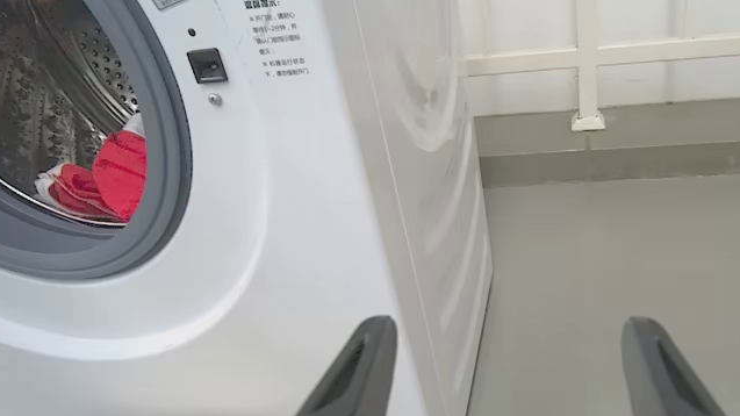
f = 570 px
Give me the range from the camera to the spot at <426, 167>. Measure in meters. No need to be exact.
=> 0.53 meters
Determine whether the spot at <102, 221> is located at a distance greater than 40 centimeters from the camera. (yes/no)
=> yes
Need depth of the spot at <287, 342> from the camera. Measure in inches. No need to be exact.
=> 19 inches
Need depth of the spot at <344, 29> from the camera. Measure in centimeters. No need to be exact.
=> 37 centimeters
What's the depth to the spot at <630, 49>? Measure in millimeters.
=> 1052 millimeters
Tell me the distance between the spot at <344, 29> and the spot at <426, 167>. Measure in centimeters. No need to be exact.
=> 19 centimeters
